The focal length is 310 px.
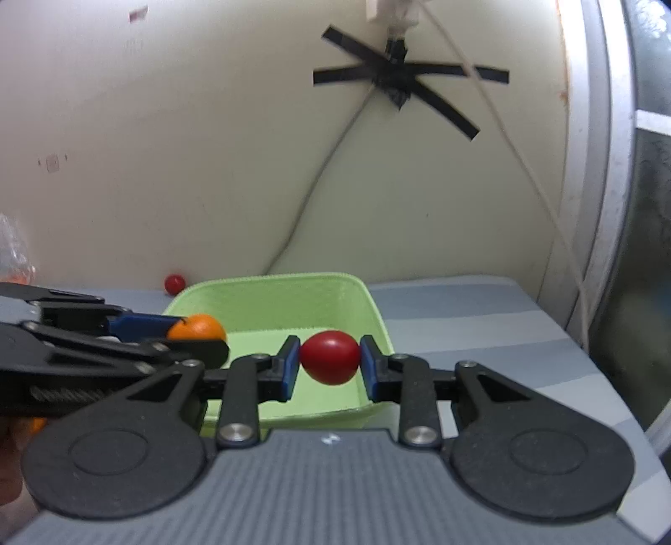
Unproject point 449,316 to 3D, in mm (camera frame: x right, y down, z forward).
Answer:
(129, 51, 312)

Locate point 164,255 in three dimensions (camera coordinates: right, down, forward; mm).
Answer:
(-228, -18, 395)

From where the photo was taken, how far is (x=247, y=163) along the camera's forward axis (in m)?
0.340

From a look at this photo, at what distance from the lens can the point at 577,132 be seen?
27.9 centimetres

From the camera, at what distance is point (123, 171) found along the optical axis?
0.341m

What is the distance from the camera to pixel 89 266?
403 millimetres

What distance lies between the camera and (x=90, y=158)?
0.330m

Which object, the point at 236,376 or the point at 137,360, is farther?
the point at 137,360

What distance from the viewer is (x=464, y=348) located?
263mm

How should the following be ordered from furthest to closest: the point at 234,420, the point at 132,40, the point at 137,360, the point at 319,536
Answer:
the point at 132,40 → the point at 137,360 → the point at 234,420 → the point at 319,536

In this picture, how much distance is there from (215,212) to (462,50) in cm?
36.0

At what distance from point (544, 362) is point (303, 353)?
235 millimetres

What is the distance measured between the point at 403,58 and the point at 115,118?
14.31 inches

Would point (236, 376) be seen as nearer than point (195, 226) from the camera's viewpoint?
Yes

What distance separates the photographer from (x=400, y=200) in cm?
35.7

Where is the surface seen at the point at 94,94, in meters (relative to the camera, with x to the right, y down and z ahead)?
(-0.320, -0.239, 0.287)

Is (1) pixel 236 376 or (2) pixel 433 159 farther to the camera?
(2) pixel 433 159

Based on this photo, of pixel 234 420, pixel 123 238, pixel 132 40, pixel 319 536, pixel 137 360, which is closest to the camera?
pixel 319 536

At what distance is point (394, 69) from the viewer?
11.03 inches

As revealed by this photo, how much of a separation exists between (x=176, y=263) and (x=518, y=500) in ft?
1.449

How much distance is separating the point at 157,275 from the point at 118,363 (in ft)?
1.169

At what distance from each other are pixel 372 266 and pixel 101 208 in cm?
39.8

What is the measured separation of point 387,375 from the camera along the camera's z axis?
97mm
